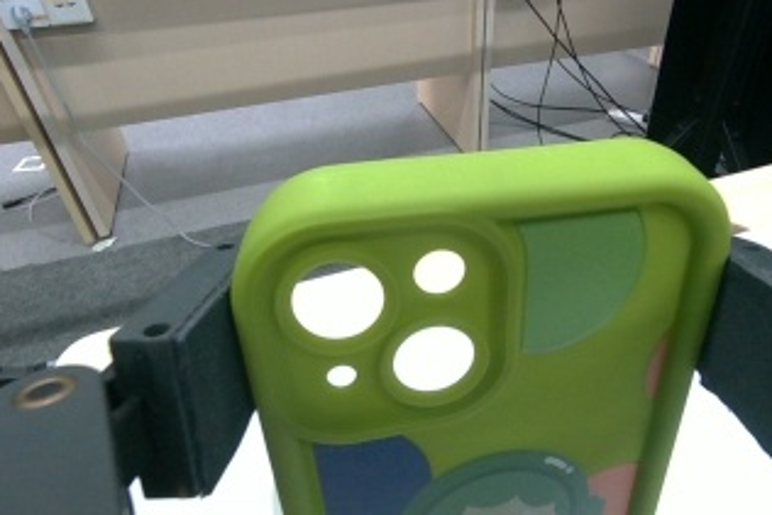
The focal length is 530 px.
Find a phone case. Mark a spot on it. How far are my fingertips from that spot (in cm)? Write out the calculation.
Where the fingertips would meet: pixel (483, 257), depth ≈ 11.4 cm
Phone case: pixel (472, 289), depth ≈ 7.2 cm
Ahead = object depth - fingertip depth = 7.2 - 11.4 = -4.2 cm
Right of the fingertips ≈ -0.5 cm
Down from the fingertips ≈ 0.2 cm
Straight-line distance = √(ahead² + right² + down²) = √((-4.2)² + (-0.5)² + 0.2²) = 4.2 cm
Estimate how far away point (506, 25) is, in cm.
161.6
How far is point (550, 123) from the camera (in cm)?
204.7
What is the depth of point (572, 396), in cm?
8.2
